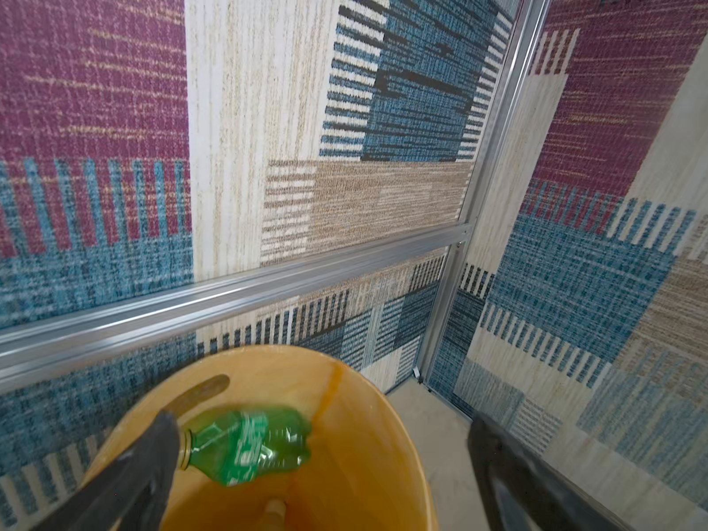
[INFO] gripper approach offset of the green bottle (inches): 5.2
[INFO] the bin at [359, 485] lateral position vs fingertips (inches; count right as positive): +1.7
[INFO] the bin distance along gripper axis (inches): 5.0
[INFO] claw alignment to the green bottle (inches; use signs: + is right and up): (-3.4, -8.4)
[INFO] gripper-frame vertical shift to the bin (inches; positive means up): -10.8
